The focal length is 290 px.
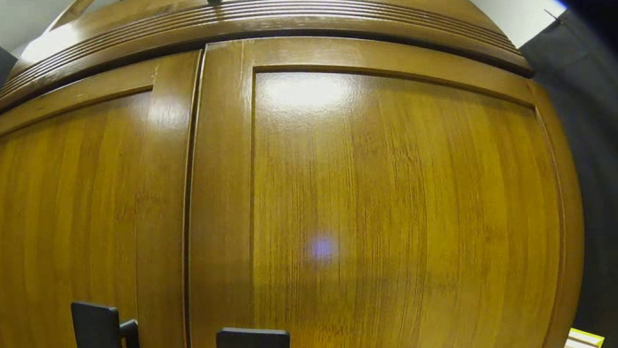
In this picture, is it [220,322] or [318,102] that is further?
[318,102]

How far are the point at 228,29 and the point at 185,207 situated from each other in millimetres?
163

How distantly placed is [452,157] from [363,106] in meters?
0.07

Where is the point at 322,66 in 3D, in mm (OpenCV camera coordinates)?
(12, -82, 180)

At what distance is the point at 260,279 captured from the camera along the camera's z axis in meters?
0.14

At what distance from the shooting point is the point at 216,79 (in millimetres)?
177

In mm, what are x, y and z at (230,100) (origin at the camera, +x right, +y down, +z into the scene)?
(-46, -55, 171)

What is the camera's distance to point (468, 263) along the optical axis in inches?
5.85

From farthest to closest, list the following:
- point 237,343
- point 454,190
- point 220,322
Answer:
point 454,190, point 220,322, point 237,343

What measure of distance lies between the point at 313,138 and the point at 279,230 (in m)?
0.06

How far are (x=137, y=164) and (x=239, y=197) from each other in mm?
78

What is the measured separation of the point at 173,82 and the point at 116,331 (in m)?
0.19

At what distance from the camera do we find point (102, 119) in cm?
17.6

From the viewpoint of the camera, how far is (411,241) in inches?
5.95

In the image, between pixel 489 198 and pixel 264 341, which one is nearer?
pixel 264 341

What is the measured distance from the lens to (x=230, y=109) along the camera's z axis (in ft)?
0.56

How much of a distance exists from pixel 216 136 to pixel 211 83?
4.7 centimetres

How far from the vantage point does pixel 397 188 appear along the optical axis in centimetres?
15.9

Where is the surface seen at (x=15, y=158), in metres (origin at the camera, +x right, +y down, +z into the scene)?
(-0.267, -0.040, 0.163)

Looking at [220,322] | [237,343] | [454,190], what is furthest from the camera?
[454,190]

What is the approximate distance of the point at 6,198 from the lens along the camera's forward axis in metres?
0.15

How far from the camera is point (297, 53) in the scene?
0.601ft

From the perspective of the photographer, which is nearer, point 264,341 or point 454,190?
point 264,341
